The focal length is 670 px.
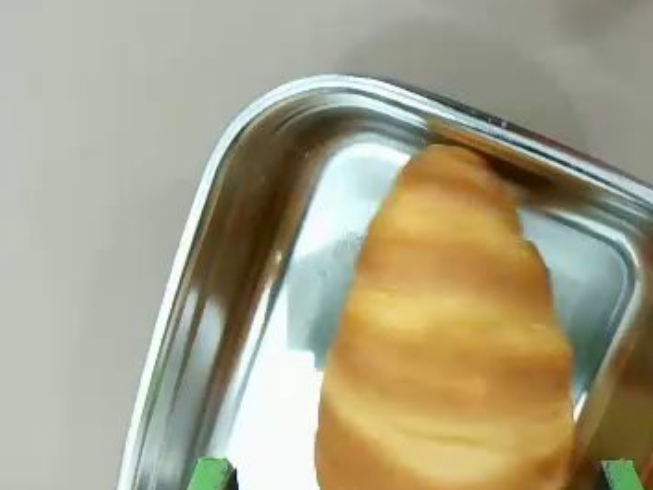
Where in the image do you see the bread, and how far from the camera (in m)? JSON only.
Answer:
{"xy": [444, 379], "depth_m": 0.148}

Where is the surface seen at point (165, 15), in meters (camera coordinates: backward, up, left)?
(-0.191, 0.069, 0.050)

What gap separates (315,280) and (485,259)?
0.197ft

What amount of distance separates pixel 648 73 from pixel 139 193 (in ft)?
0.511

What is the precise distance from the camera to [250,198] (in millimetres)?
165

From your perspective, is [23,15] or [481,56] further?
[23,15]

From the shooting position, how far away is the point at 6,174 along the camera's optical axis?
0.693ft

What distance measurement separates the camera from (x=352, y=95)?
0.429 ft

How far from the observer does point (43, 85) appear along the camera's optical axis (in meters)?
0.202

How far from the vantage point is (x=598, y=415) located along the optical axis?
0.179 meters

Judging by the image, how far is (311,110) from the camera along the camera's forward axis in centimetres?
14.6

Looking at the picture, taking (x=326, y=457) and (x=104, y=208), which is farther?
(x=104, y=208)

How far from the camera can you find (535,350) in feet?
0.494

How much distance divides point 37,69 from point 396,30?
117mm

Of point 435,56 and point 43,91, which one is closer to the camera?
point 435,56

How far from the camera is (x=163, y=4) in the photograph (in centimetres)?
19.0

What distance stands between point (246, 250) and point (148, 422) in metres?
0.052

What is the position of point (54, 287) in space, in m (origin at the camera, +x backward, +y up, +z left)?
(-0.216, -0.014, 0.093)
